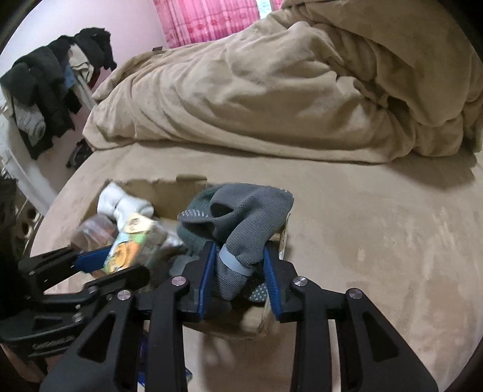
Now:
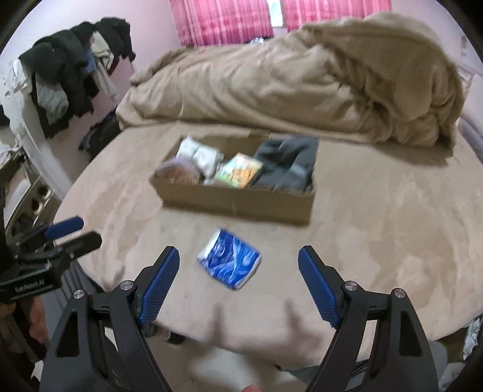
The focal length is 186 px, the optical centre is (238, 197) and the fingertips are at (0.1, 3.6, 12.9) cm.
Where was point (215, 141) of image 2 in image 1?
[141, 190]
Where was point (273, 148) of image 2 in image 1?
[202, 210]
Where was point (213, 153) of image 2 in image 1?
[135, 209]
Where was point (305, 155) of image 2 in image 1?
[248, 225]
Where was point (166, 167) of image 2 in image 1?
[78, 233]
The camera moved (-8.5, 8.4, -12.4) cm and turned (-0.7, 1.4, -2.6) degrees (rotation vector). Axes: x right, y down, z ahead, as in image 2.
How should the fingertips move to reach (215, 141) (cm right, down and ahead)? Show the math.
In image 1: (141, 190)
Lens distortion: too large to triangulate
Estimated depth ~ 33.2 cm
Right of the camera ~ -4.2 cm
Down from the camera ~ -10.4 cm
Offset = (right, down, depth) - fingertips = (-4.2, -10.4, 33.2) - (0.1, 3.6, 12.9) = (-4.3, -14.0, 20.3) cm
If I closed now, would that point be between the fingertips? no
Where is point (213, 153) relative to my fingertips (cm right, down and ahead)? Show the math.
In image 1: (135, 209)
Lens distortion: too large to triangulate
Estimated depth ~ 31.6 cm
Right of the camera ~ -4.4 cm
Down from the camera ~ -7.7 cm
Offset = (right, down, depth) - fingertips = (-4.4, -7.7, 31.6) - (0.1, 3.6, 12.9) = (-4.5, -11.3, 18.7) cm
If I closed now, would that point be between the fingertips? no
